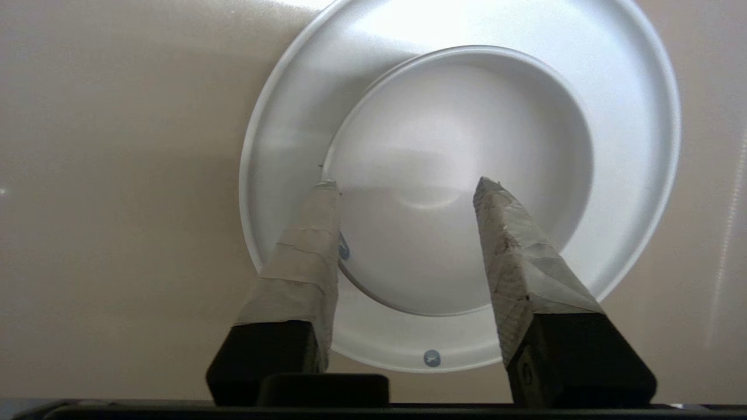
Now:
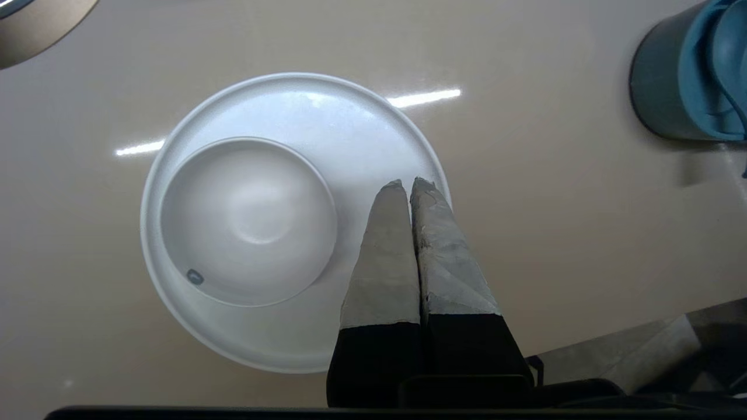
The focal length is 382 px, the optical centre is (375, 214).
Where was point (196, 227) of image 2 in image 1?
[342, 152]
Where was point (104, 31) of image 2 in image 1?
out of view
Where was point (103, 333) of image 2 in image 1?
[133, 243]
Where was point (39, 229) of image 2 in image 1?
[70, 53]
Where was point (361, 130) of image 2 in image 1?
[612, 91]
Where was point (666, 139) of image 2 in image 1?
out of view
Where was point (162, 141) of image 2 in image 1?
out of view
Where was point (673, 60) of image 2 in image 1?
out of view
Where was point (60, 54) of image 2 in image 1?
out of view
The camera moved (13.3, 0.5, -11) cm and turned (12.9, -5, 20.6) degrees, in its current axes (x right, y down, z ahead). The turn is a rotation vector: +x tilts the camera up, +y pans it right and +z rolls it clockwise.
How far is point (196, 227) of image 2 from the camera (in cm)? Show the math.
Same point in image 1: (342, 152)
Lens distortion: small
Without the rotation = (342, 152) rotated by (-12.9, 5, -20.6) degrees = (371, 246)
Disparity in x = 371 − 196 = 175 px
Pixels from centre = 371 − 375 = -4 px
Depth = (focal length × move right − pixels from centre × move ahead) ÷ disparity = (382 × 13.3 − (-4) × (-11)) ÷ 175 = (5080.6 − 44) ÷ 175 = 5036.6 ÷ 175 = 28.8 cm
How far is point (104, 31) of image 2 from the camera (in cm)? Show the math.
Same point in image 1: out of view, so can't triangulate
Depth by eye ≈ 28.6 cm
